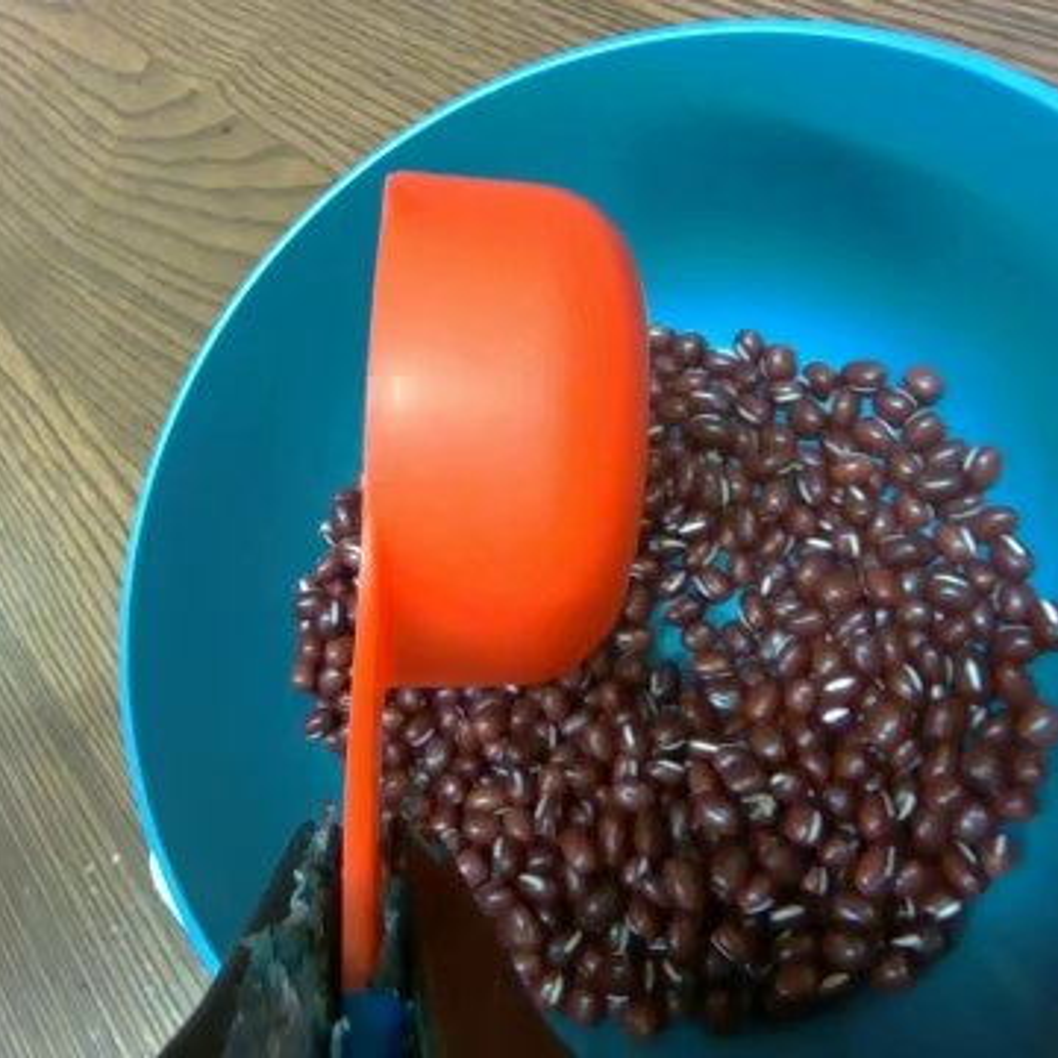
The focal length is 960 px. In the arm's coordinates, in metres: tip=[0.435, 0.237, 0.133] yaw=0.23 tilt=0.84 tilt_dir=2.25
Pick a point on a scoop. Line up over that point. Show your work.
Scoop: at (506, 348)
Going straight down, the gripper lands at: (602, 855)
Error right in the picture ~ 0.018 m (measured parallel to the ground, though from here the point appears left of the landing spot)
Error up in the picture ~ 0.049 m
Picture right, in the arm's axes = (cos(yaw), sin(yaw)) = (cos(0.23), sin(0.23)) = (0.974, 0.228)
Picture up, in the arm's axes = (-sin(yaw), cos(yaw)) = (-0.228, 0.974)
Move = error right * picture right + error up * picture up = 0.018 * (0.974, 0.228) + 0.049 * (-0.228, 0.974) = (0.006, 0.052) m
New position = tip + move = (0.435, 0.237) + (0.006, 0.052) = (0.441, 0.289) m
Distance to move = sqrt(0.006**2 + 0.052**2) = 0.052 m
Lined up before moving (within 0.02 m)? 0.052 >= 0.02, so no
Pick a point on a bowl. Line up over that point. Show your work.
Bowl: at (880, 204)
Going straight down, the gripper lands at: (602, 855)
Error right in the picture ~ 0.057 m
Error up in the picture ~ 0.101 m
Picture right, in the arm's axes = (cos(yaw), sin(yaw)) = (cos(0.23), sin(0.23)) = (0.974, 0.228)
Picture up, in the arm's axes = (-sin(yaw), cos(yaw)) = (-0.228, 0.974)
Move = error right * picture right + error up * picture up = 0.057 * (0.974, 0.228) + 0.101 * (-0.228, 0.974) = (0.032, 0.111) m
New position = tip + move = (0.435, 0.237) + (0.032, 0.111) = (0.467, 0.348) m
Distance to move = sqrt(0.032**2 + 0.111**2) = 0.116 m
Lined up before moving (within 0.02 m)? 0.116 >= 0.02, so no
